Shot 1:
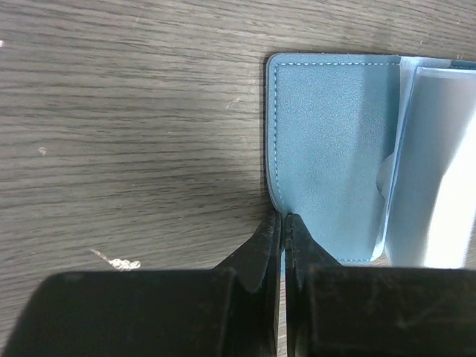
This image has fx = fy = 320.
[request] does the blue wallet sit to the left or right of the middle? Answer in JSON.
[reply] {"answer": "right"}
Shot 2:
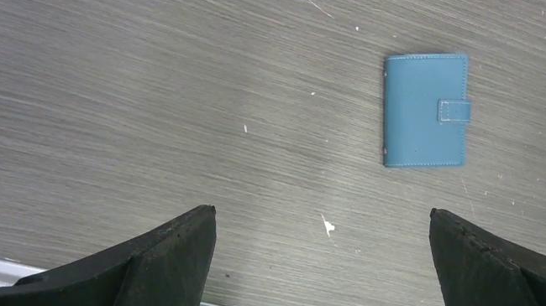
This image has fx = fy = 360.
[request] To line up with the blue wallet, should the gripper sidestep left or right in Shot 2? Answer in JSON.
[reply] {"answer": "right"}
